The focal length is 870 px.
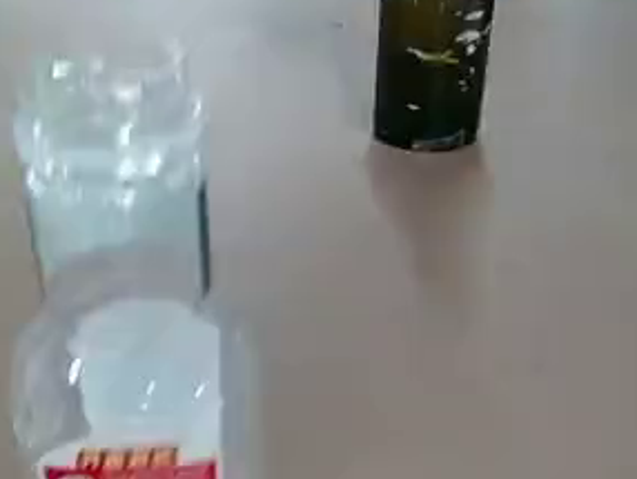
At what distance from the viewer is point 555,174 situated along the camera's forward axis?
0.668 metres

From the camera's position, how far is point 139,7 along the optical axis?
48.26 inches

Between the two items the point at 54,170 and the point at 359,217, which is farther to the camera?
the point at 359,217

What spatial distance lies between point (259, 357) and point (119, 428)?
0.249 meters

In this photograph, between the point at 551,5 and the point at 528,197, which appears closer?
the point at 528,197

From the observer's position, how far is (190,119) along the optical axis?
193mm

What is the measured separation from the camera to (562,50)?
99.9 centimetres

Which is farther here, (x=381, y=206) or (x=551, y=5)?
(x=551, y=5)

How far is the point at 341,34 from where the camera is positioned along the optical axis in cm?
106.3

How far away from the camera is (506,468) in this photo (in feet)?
1.205

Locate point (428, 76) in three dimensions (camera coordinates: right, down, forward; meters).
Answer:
(0.081, -0.123, 0.691)

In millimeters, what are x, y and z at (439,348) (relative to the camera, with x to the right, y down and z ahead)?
(61, 57, 450)

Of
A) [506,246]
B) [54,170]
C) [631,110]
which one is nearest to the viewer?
[54,170]

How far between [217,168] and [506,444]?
1.187 feet

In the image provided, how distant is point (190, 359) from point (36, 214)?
0.048m

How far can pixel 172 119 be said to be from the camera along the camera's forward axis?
18.9cm

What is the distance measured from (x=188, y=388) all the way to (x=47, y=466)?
38 millimetres

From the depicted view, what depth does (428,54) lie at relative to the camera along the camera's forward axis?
68.4 cm

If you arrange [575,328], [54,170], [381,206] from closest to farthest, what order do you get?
[54,170] → [575,328] → [381,206]

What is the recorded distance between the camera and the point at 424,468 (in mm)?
365

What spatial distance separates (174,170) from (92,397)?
2.13 inches

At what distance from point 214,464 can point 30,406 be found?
0.152 feet

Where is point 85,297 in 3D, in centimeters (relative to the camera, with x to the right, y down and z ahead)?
(-5.1, 1.3, 18.4)
